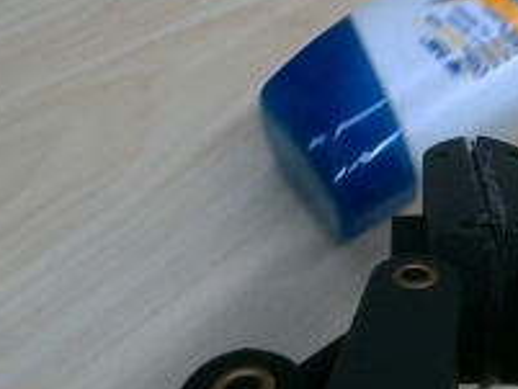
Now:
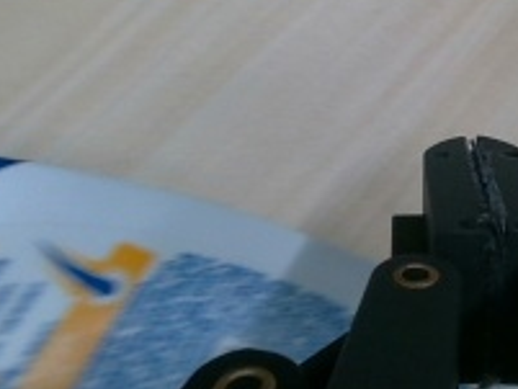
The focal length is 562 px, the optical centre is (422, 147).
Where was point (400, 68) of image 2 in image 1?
out of view
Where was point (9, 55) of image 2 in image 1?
out of view
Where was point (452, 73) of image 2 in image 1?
out of view
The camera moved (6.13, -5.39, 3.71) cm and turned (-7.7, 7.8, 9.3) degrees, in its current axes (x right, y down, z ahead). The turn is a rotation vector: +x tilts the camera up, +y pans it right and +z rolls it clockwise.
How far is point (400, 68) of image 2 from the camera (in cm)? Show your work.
Same point in image 1: out of view, so can't triangulate
Estimated depth: about 16.9 cm
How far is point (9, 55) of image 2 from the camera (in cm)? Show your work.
Same point in image 1: out of view, so can't triangulate
Estimated depth: about 15.1 cm
